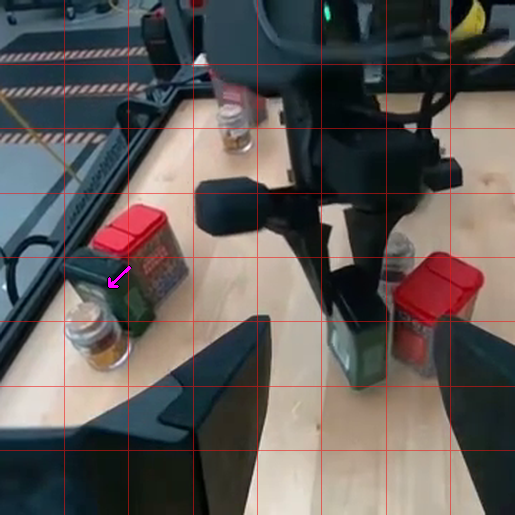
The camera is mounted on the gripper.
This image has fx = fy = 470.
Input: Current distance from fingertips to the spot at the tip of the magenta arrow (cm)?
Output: 33.5
